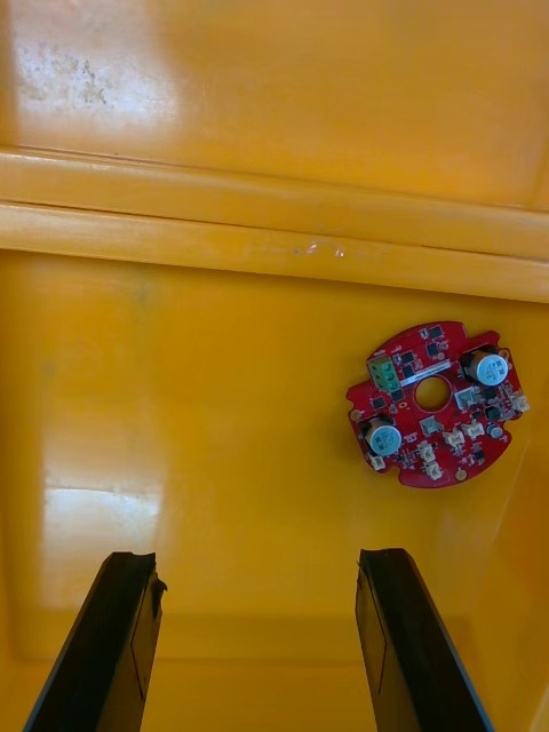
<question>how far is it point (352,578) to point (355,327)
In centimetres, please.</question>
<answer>16.5</answer>
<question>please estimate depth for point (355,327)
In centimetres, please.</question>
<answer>23.0</answer>
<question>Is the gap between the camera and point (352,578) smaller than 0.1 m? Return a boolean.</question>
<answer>False</answer>
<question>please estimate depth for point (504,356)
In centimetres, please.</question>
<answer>22.9</answer>
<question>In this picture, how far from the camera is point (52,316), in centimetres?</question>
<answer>21.8</answer>
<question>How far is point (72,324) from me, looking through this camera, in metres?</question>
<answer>0.220</answer>
